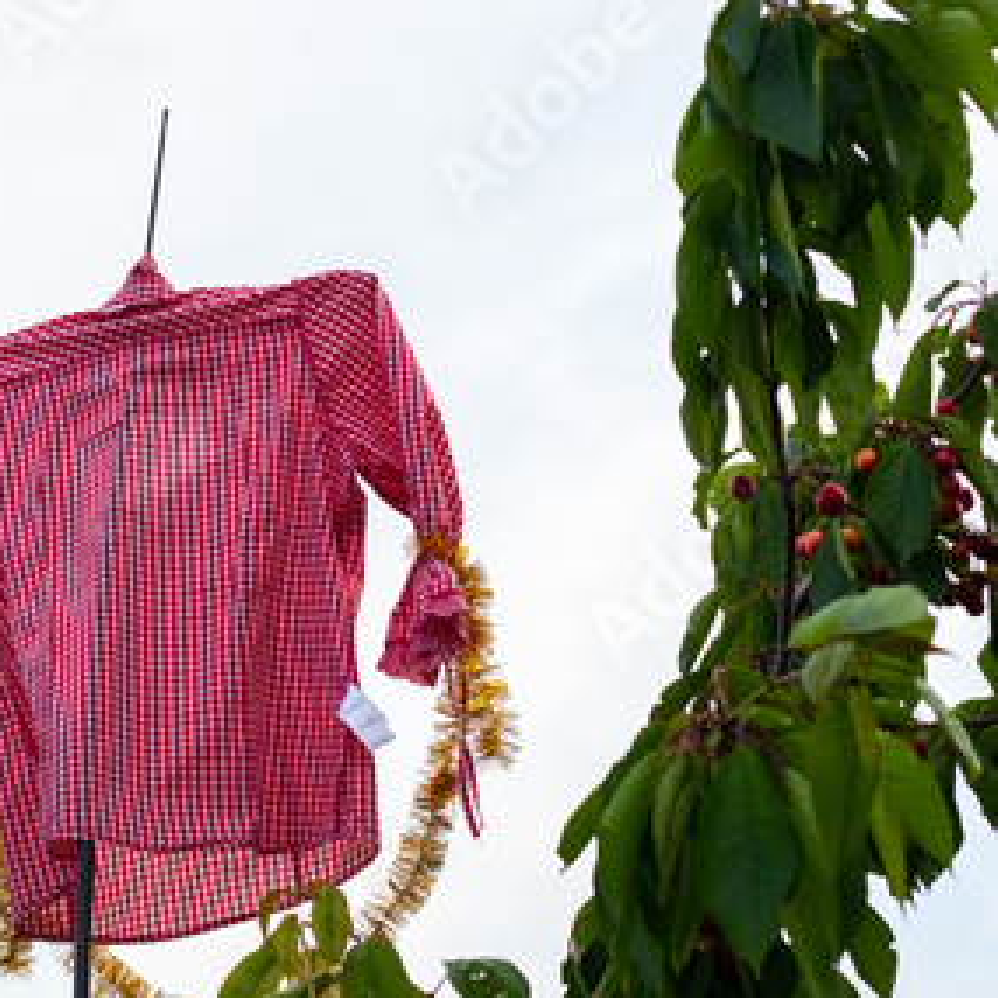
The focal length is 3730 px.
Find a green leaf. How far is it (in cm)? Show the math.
Position in the image: (744, 852)
Endpoints: (740, 747), (751, 964)
Size in pixels = √((751 - 740)² + (964 - 747)²) = 217 px
True size ≈ 12.9 cm
Depth = focal length · true size / size in pixels = 3730 · 12.9 / 217 = 221.7 cm
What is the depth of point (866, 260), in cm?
252.4
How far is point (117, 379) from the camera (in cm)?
327.4
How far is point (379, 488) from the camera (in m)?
3.215
